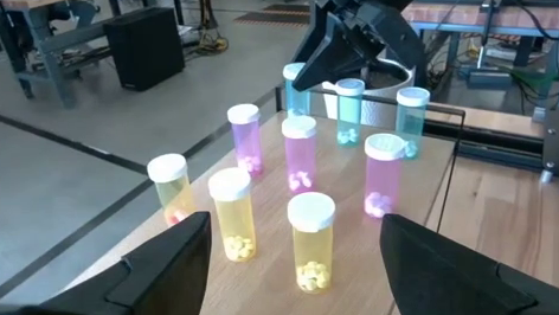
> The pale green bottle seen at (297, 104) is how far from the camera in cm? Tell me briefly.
About 40.4cm.
